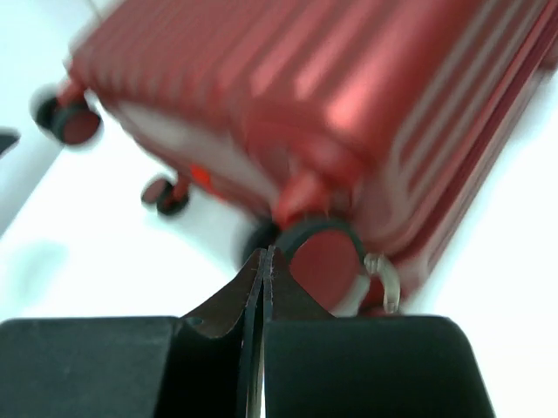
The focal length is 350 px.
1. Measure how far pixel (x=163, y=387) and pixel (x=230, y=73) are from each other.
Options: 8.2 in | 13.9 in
8.2 in
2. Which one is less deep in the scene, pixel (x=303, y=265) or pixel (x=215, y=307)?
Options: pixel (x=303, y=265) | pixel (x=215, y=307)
pixel (x=215, y=307)
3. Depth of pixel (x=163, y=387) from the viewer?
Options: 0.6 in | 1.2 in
1.2 in
